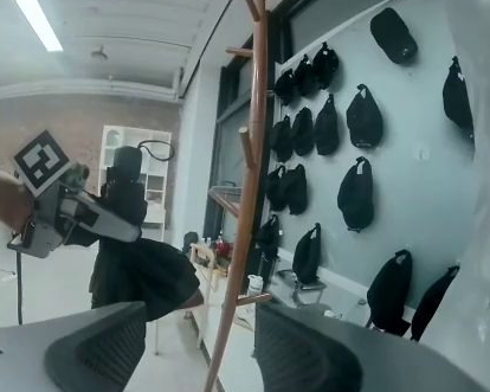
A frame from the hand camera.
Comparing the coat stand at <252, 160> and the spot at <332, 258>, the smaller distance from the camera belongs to the coat stand at <252, 160>.
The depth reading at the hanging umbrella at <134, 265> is 193 mm.
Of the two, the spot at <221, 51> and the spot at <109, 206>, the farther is the spot at <221, 51>.
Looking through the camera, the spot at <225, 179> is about 1726 mm away.
